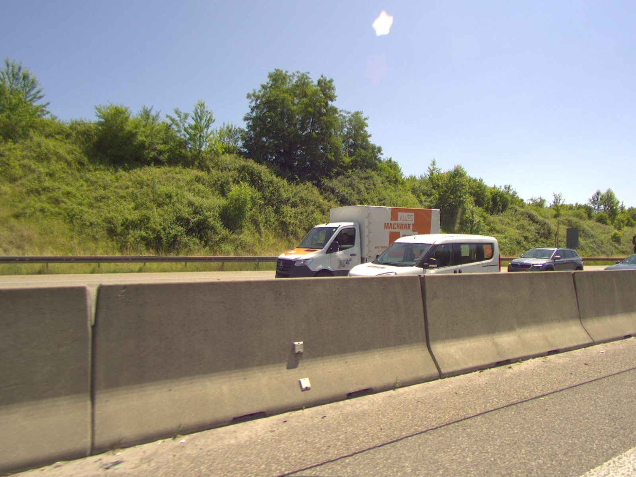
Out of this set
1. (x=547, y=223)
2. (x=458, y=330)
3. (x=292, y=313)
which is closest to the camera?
(x=292, y=313)

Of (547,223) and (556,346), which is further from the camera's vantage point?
(547,223)

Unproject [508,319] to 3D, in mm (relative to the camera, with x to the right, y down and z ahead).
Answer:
(2675, 1098, 5566)

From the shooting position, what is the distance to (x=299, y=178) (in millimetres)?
35496

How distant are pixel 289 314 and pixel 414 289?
1.71 meters

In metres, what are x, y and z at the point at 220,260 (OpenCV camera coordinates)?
(-5.25, 1.15, 20.91)

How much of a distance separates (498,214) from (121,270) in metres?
42.2

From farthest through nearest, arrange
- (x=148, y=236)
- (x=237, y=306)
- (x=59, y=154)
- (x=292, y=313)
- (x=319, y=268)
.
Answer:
(x=59, y=154) → (x=148, y=236) → (x=319, y=268) → (x=292, y=313) → (x=237, y=306)

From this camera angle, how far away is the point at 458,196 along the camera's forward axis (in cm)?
3997

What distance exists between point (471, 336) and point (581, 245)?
52.2 metres

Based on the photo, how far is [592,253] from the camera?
47153 millimetres

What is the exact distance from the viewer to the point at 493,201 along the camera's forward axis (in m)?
50.0

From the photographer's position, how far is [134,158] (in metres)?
30.9

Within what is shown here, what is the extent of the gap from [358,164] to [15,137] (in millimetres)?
30807

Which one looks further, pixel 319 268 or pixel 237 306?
pixel 319 268

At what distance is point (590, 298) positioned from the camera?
690 cm

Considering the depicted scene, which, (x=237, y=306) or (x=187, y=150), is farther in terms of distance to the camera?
(x=187, y=150)

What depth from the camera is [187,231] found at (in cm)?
2447

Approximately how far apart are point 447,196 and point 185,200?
2727 centimetres

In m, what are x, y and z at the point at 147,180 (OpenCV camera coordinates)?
(-11.97, -3.90, 27.15)

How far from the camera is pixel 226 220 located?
26.6 m

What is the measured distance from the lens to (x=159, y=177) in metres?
28.1

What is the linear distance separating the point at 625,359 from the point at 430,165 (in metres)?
43.6
